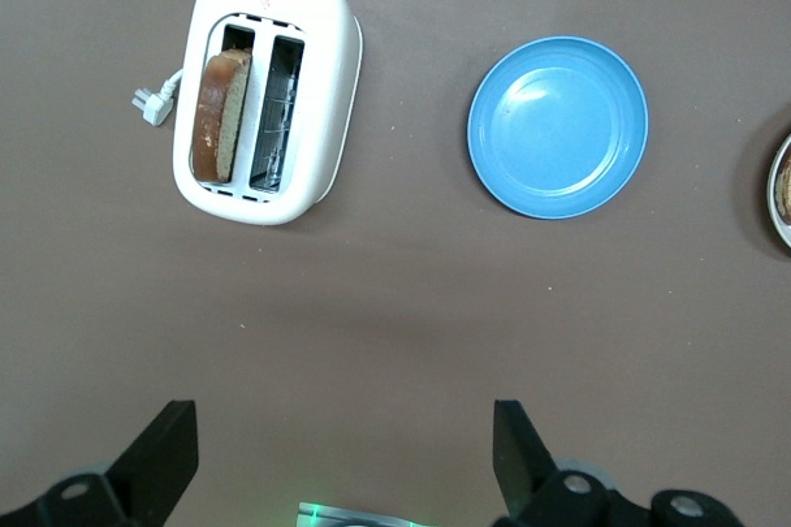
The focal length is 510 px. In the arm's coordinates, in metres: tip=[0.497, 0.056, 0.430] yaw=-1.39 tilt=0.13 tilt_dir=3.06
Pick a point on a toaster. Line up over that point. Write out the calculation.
Toaster: at (272, 7)
Going straight down, the gripper lands at: (383, 193)
Error right in the image ≈ -0.080 m
Error up in the image ≈ 0.177 m
Image right, in the arm's axes = (cos(yaw), sin(yaw)) = (cos(-1.39), sin(-1.39)) = (0.180, -0.984)
Image up, in the arm's axes = (-sin(yaw), cos(yaw)) = (0.984, 0.180)
Move = error right × image right + error up × image up = -0.080 × (0.180, -0.984) + 0.177 × (0.984, 0.180) = (0.160, 0.111) m
Target = tip + move = (0.497, 0.056) + (0.160, 0.111) = (0.657, 0.167) m
Distance to move = √(0.160² + 0.111²) = 0.195 m
Lined up before the move (within 0.02 m)? 0.195 ≥ 0.02, so no
